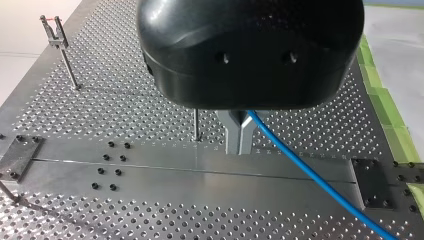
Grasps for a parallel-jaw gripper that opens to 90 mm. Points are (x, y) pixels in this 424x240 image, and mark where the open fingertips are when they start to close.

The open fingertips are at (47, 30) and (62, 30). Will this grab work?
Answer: No

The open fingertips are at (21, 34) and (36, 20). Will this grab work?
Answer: No

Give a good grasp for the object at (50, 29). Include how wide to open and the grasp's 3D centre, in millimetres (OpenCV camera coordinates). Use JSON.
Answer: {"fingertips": [[41, 29], [67, 31]], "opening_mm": 49, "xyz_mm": [-300, -181, 573]}

